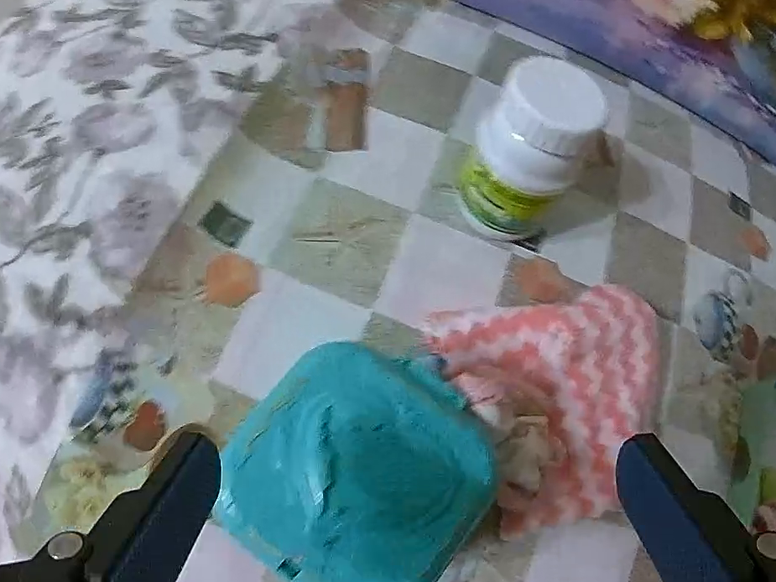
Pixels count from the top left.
To drop the pink-and-white zigzag cloth located at (586, 357) out of the shot soonest, which way should the camera pan, left or right?
=> Left
Measuring x from the photo's centre, increasing to the left, is the pink-and-white zigzag cloth located at (586, 357)'s horizontal error positive or negative?
=> Negative
